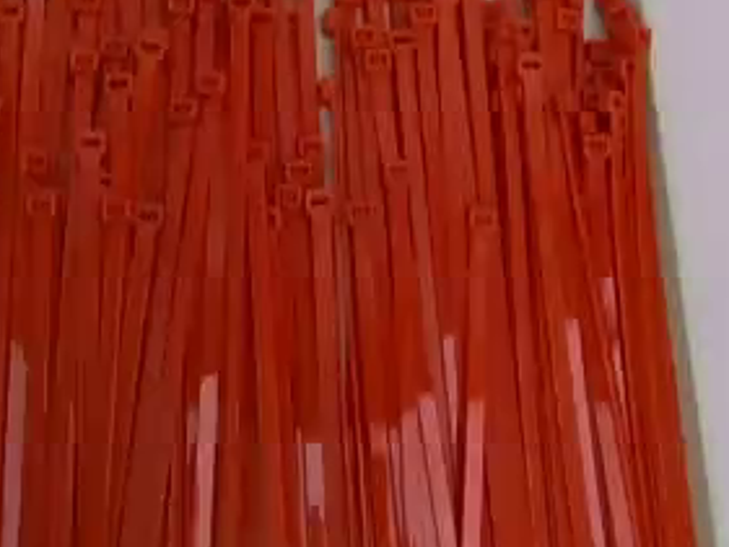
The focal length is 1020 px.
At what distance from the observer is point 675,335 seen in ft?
1.11

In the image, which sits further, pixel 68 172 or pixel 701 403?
pixel 701 403

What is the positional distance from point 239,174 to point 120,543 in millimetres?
117

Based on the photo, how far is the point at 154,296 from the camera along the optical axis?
31.4 centimetres

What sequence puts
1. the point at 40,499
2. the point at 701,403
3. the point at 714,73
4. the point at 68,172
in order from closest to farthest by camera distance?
the point at 40,499
the point at 68,172
the point at 701,403
the point at 714,73

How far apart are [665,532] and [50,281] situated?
0.20 metres

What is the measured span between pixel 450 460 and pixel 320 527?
1.78 inches

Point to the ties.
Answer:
(265, 353)

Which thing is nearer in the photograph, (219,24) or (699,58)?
(219,24)

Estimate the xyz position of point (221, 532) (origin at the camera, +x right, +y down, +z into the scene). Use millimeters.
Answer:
(-42, 76, 301)

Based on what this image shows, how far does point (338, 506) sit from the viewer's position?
0.31 meters

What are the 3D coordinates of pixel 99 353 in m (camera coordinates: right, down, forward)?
(-0.080, 0.024, 0.306)

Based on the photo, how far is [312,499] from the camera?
30.8 centimetres

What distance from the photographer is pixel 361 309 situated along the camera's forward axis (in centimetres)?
32.1

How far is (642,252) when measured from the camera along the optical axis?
0.34 metres

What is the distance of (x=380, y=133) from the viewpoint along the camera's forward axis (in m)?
0.34

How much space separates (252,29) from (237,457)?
5.52 inches

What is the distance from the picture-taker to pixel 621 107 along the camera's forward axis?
0.35m
